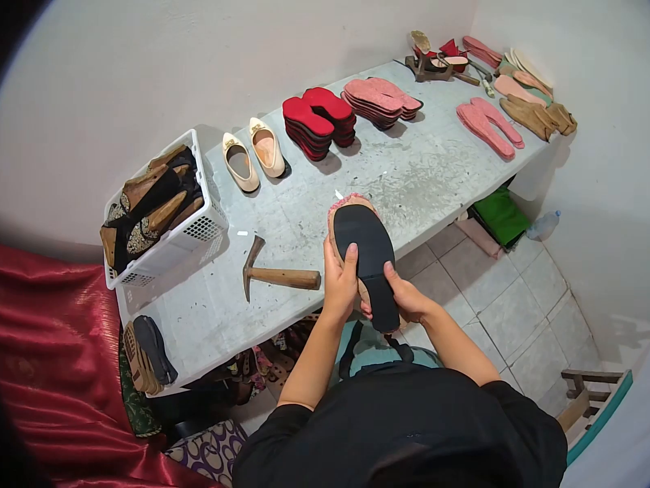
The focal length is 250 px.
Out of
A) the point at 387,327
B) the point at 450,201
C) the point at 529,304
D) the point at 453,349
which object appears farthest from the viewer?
the point at 529,304

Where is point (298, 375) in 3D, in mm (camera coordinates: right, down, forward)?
(-48, 211, 363)

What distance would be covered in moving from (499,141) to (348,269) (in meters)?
0.670

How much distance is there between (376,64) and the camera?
83.0cm

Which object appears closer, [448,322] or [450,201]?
[448,322]

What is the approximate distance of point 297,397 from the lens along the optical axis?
34.8cm

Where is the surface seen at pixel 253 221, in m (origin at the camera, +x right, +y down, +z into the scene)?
(-0.206, -0.062, 0.691)

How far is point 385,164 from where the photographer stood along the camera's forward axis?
679 millimetres

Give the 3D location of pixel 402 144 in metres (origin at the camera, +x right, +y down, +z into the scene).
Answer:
(0.232, -0.305, 0.693)

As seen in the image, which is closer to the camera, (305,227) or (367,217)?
(367,217)

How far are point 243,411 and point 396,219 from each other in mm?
1238

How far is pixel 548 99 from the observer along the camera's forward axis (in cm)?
59.7

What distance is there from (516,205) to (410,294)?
133.6 cm

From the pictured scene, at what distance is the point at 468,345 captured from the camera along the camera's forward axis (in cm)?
34.0

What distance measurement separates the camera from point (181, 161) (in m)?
0.603

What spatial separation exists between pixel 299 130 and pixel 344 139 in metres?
0.138

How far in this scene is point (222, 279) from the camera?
0.653m

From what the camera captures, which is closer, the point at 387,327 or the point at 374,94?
the point at 387,327

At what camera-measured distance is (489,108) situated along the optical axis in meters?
0.676

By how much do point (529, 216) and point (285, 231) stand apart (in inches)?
57.18

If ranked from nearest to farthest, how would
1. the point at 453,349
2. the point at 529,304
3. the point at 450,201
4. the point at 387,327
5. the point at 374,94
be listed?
the point at 453,349 → the point at 387,327 → the point at 450,201 → the point at 374,94 → the point at 529,304

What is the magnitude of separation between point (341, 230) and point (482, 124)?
66.3 centimetres

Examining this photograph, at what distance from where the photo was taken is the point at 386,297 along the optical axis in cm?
38.7
